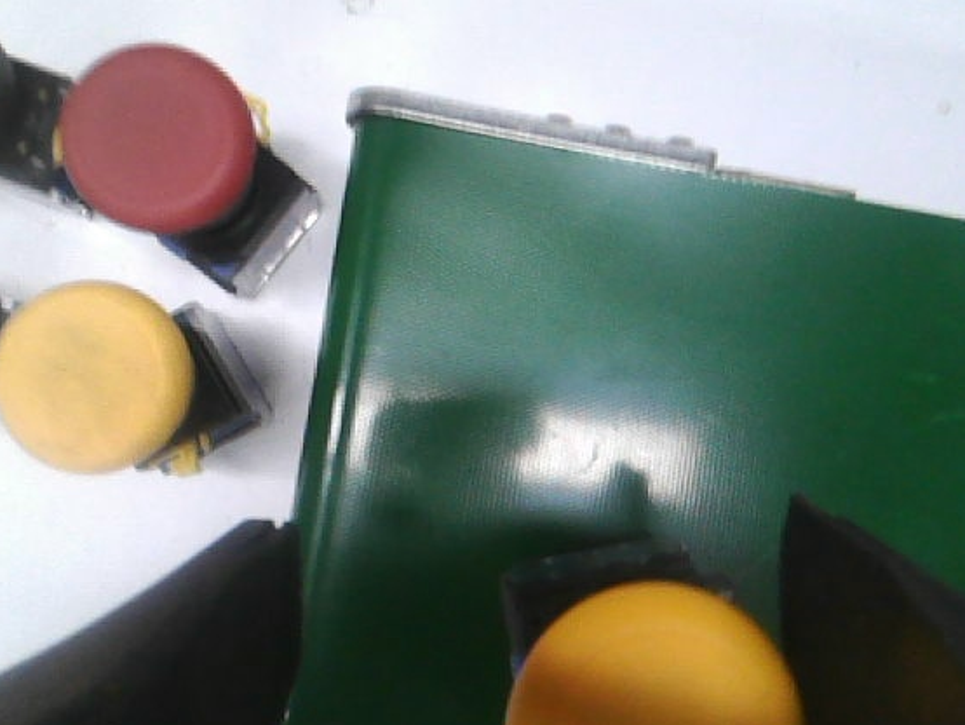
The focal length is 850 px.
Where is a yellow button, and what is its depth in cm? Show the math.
Position in the image: (654, 710)
Edges: (507, 706), (800, 706)
Size in the image = 800 − 507 = 293 px
True size ≈ 3.5 cm
Depth = focal length × true size / size in the image = 850 × 3.5 / 293 = 10.2 cm
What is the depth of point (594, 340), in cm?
18.5
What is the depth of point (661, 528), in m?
0.185
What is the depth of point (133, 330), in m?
0.173
